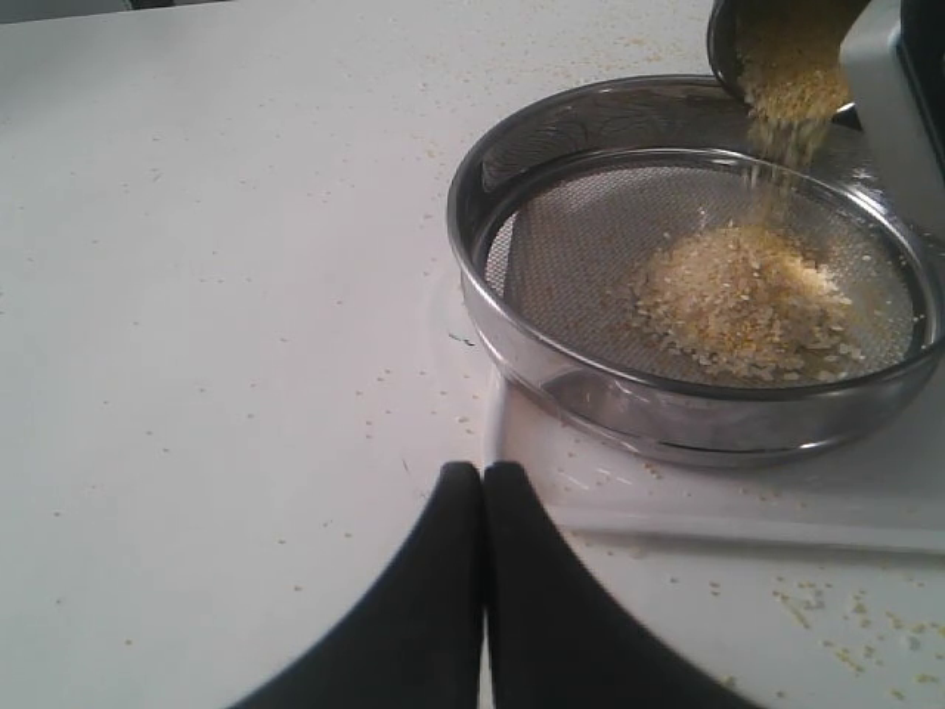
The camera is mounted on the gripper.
If the camera had to face away from the white tray seen at (693, 502), which way would it rotate, left or right? Return JSON. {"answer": "left"}
Because of the white tray seen at (693, 502), which side of the frame is the safe lane, right or left? Return JSON. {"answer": "left"}
Suppose the sieve seen at (665, 421) gets flicked horizontally so it leaves the picture as soon as possible. Does it go left or right? Return JSON. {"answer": "right"}
